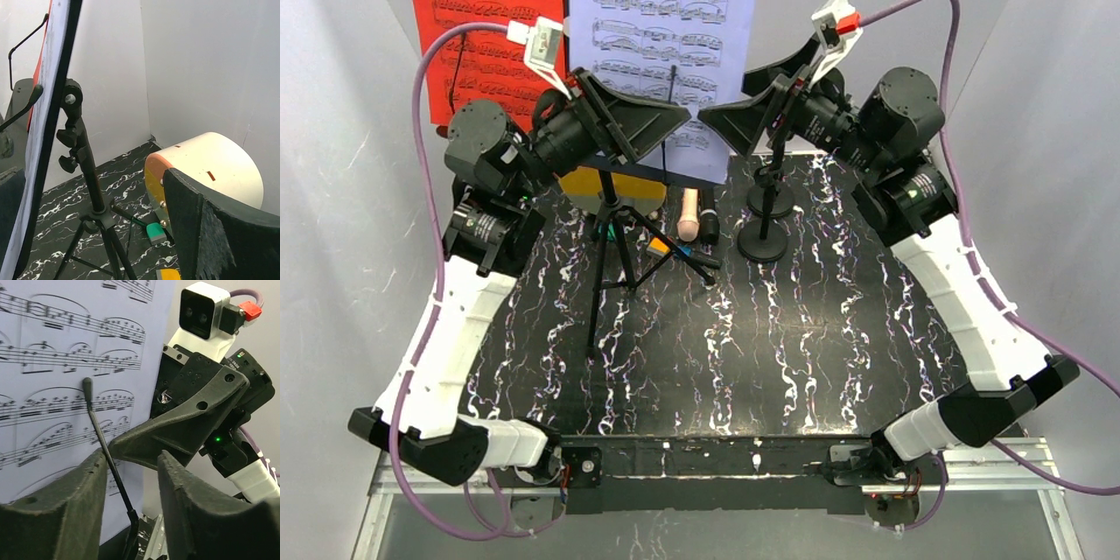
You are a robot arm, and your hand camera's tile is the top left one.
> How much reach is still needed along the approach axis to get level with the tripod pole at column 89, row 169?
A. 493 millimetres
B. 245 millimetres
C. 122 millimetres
C
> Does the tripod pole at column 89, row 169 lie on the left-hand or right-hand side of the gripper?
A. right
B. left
B
